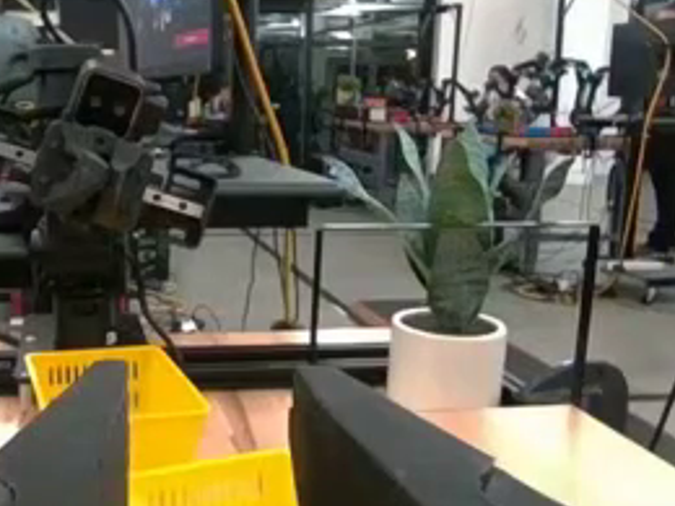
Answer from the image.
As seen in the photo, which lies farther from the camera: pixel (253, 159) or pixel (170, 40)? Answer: pixel (253, 159)
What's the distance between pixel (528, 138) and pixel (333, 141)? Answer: 117 centimeters
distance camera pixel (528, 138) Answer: 499 centimeters
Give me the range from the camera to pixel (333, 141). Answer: 549 centimeters
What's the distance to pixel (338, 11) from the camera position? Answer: 532 centimeters
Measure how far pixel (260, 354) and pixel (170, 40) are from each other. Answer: 57 centimeters
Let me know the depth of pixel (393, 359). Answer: 75 centimeters
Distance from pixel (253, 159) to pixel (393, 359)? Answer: 71 centimeters
